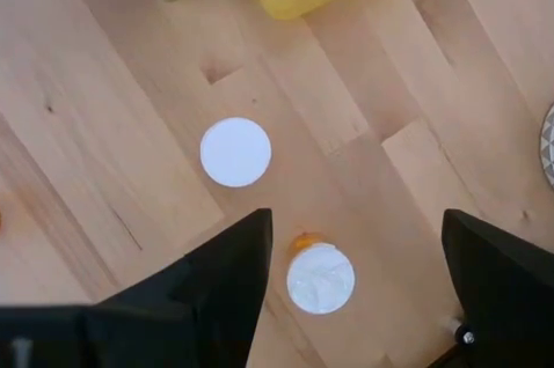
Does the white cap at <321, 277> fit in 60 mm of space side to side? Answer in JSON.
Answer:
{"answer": true}
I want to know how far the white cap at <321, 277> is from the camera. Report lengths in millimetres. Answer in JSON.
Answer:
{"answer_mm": 247}
